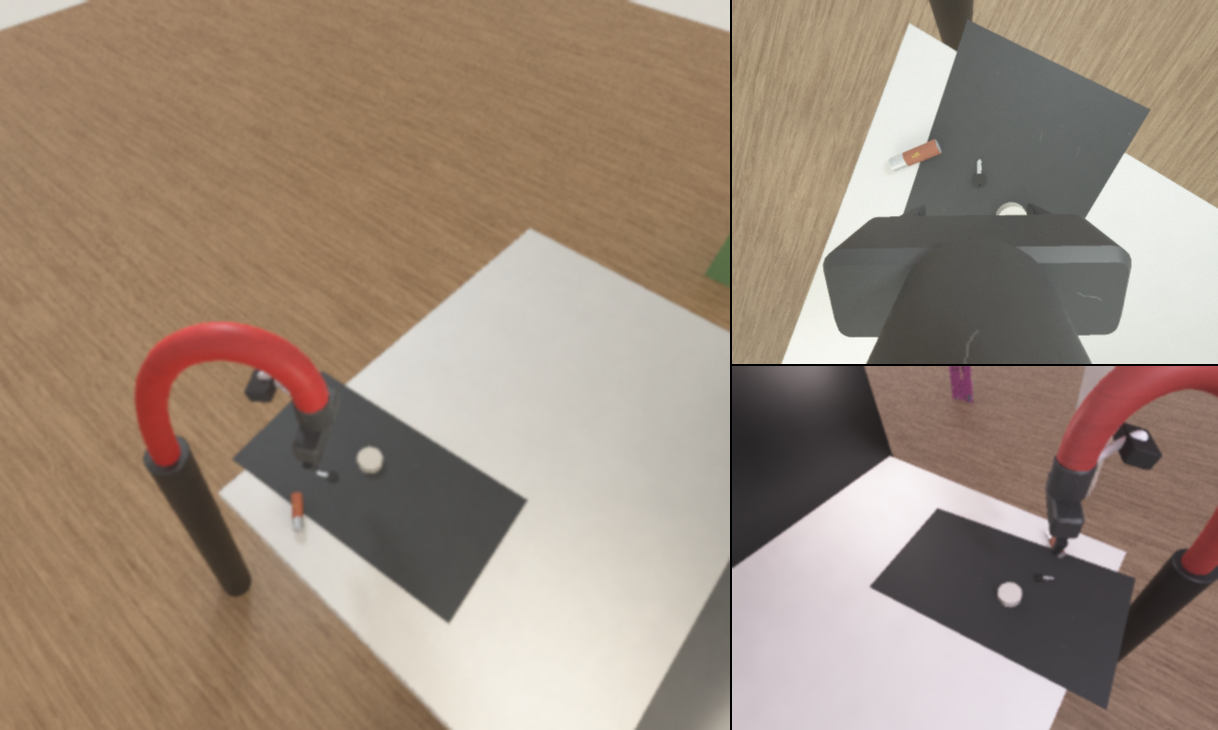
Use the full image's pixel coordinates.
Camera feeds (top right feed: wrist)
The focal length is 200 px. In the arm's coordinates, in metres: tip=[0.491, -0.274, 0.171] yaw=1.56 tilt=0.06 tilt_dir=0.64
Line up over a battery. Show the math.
Battery: pixel (914, 156)
Spot straight below the gripper: (972, 173)
Offset right in the image ≈ -0.078 m
Offset up in the image ≈ 0.033 m
Image right, in the arm's axes = (cos(yaw), sin(yaw)) = (cos(1.56), sin(1.56)) = (0.011, 1.000)
Image up, in the arm's axes = (-sin(yaw), cos(yaw)) = (-1.000, 0.011)
Move = offset right * image right + offset up * image up = -0.078 * (0.011, 1.000) + 0.033 * (-1.000, 0.011) = (-0.034, -0.078) m
Target = tip + move = (0.491, -0.274) + (-0.034, -0.078) = (0.457, -0.352) m
Length of the move = sqrt((-0.034)^2 + (-0.078)^2) = 0.085 m
Lined up already (within 0.02 m)? 0.085 >= 0.02, so no
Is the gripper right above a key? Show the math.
Key: pixel (979, 177)
Spot straight below the gripper: (972, 173)
Offset right in the image ≈ 0.009 m
Offset up in the image ≈ -0.005 m
Image right, in the arm's axes = (cos(yaw), sin(yaw)) = (cos(1.56), sin(1.56)) = (0.011, 1.000)
Image up, in the arm's axes = (-sin(yaw), cos(yaw)) = (-1.000, 0.011)
Move = offset right * image right + offset up * image up = 0.009 * (0.011, 1.000) + (-0.005) * (-1.000, 0.011) = (0.005, 0.009) m
Target = tip + move = (0.491, -0.274) + (0.005, 0.009) = (0.496, -0.265) m
Length of the move = sqrt(0.005^2 + 0.009^2) = 0.010 m
Lined up (within 0.02 m)? 0.010 < 0.02, so yes
